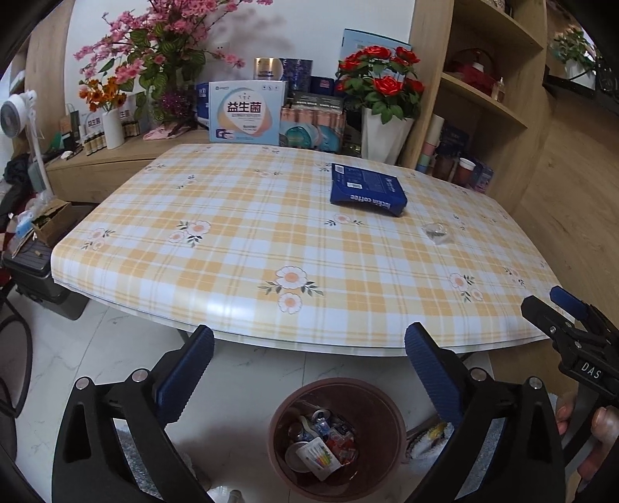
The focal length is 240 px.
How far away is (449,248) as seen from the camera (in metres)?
0.394

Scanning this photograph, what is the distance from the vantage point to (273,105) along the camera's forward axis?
66.5 cm

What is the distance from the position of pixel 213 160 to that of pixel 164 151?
346 mm

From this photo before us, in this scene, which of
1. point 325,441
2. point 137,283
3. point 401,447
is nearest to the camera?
point 137,283

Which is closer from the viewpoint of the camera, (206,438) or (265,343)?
(265,343)

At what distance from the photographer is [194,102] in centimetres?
80.9

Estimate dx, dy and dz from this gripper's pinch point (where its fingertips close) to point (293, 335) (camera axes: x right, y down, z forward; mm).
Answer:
(-16, 52, 124)

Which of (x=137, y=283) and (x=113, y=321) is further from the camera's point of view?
(x=113, y=321)

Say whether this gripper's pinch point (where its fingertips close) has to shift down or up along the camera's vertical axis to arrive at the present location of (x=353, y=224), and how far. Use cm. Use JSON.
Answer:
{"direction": "up", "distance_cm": 9.1}

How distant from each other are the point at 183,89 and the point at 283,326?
1.116 meters

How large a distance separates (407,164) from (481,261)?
453mm

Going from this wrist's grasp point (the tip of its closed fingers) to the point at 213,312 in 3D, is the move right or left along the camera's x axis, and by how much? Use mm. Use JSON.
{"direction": "left", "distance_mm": 108}

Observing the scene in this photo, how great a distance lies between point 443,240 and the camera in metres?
0.402

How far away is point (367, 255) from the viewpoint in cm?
34.6

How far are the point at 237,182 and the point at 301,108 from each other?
45.6 centimetres

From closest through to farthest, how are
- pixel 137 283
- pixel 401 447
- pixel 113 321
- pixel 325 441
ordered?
1. pixel 137 283
2. pixel 401 447
3. pixel 325 441
4. pixel 113 321

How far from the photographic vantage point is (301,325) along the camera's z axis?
0.258 metres

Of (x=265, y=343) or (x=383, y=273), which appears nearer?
(x=265, y=343)

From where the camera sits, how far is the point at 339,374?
0.683m

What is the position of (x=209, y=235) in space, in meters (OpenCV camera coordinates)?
(-0.148, -0.032, 0.335)

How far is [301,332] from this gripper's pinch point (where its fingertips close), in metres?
0.135

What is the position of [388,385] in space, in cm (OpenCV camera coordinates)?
(26.2, 41.9, 66.3)

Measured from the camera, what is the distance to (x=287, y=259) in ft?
1.053

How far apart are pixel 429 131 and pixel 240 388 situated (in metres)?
0.997

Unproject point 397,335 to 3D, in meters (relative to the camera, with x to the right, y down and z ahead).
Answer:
(0.108, 0.094, 0.260)

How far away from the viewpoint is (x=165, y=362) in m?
0.072

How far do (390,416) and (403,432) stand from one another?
4.9cm
